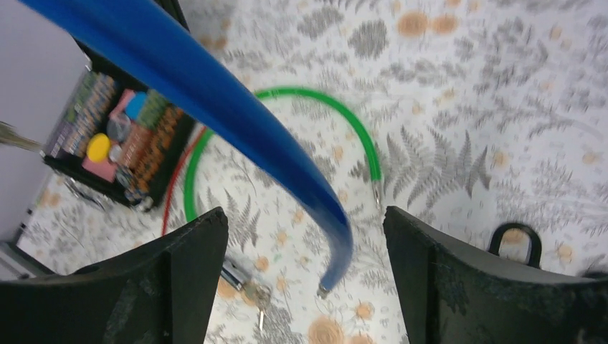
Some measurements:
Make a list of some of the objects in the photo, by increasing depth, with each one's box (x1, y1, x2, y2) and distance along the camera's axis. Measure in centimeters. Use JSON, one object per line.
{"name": "black ring handle", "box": [488, 222, 542, 269], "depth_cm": 29.7}
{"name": "metal connector", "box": [371, 181, 383, 217], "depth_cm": 37.2}
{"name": "black storage box", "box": [43, 0, 196, 211], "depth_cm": 51.1}
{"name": "blue plastic cap", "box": [125, 92, 147, 120], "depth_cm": 53.1}
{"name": "yellow round cap", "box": [87, 133, 111, 163], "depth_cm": 53.6}

